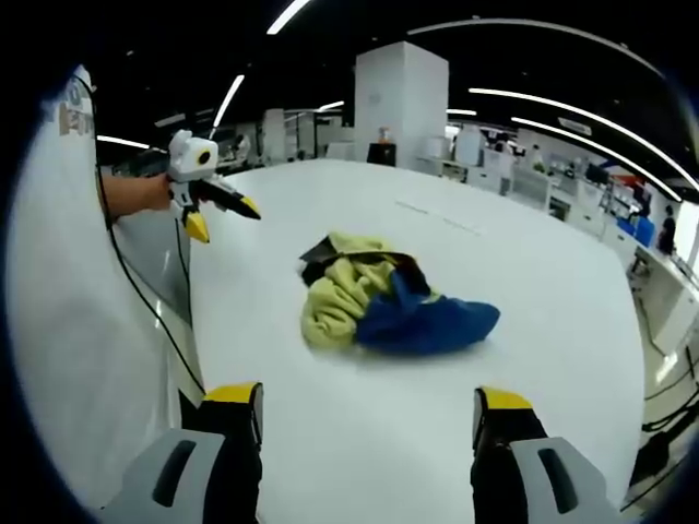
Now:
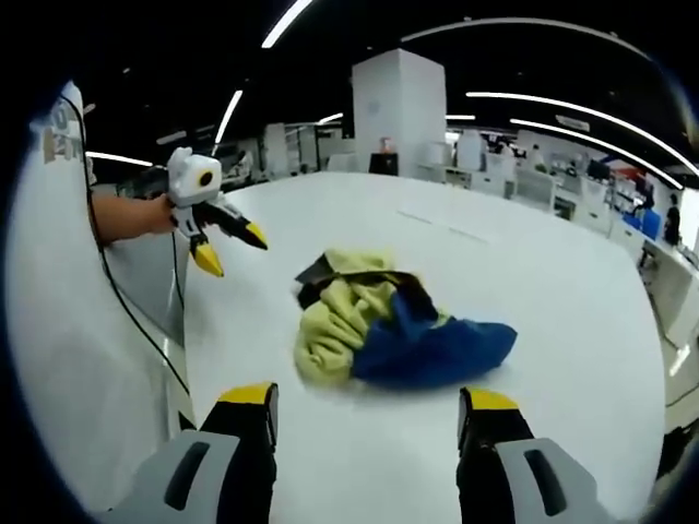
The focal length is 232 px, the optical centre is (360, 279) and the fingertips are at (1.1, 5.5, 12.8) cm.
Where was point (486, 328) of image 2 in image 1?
[473, 306]
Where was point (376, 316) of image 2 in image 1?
[376, 290]
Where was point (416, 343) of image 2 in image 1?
[412, 315]
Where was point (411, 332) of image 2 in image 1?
[407, 305]
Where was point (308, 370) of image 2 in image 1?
[314, 337]
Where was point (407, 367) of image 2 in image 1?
[404, 336]
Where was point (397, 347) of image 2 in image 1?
[395, 318]
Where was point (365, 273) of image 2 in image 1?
[365, 253]
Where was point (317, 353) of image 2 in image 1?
[323, 321]
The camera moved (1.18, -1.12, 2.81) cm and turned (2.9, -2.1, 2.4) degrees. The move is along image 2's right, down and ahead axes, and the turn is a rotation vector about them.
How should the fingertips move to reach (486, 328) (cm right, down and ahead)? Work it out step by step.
Same point in image 1: (473, 306)
Lens distortion: too large to triangulate
Depth ≈ 19.2 cm
Right of the camera ≈ 11.8 cm
Down from the camera ≈ 4.6 cm
Offset = (right, down, depth) − fingertips = (11.8, 4.6, 19.2) − (1.1, 5.5, 12.8) = (10.7, -0.9, 6.4) cm
Would closing now pinch that exact spot? no
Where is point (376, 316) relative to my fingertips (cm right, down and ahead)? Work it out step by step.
Same point in image 1: (376, 290)
Lens distortion: small
With the camera's turn undone = (376, 290) rotated by (-2.9, 2.1, -2.4) degrees = (385, 301)
Parallax in y = 301 − 316 = -15 px
Pixels from centre = 301 − 279 = 22 px
Depth = (focal length × move down − pixels from centre × move ahead) ÷ parallax = (232 × (-1.12) − 22 × 2.81) ÷ (-15) = (-259.84 − 61.82) ÷ (-15) = -321.66 ÷ (-15) = 21.4 cm
Right of the camera = (x − centre x) × depth ÷ focal length = (376 − 360) × 21.4 ÷ 232 = 1.5 cm
Down from the camera = (y − centre y) × depth ÷ focal length = (316 − 279) × 21.4 ÷ 232 = 3.4 cm
Offset = (right, down, depth) − fingertips = (1.5, 3.4, 21.4) − (1.1, 5.5, 12.8) = (0.4, -2.1, 8.6) cm
Would closing now pinch that exact spot? no
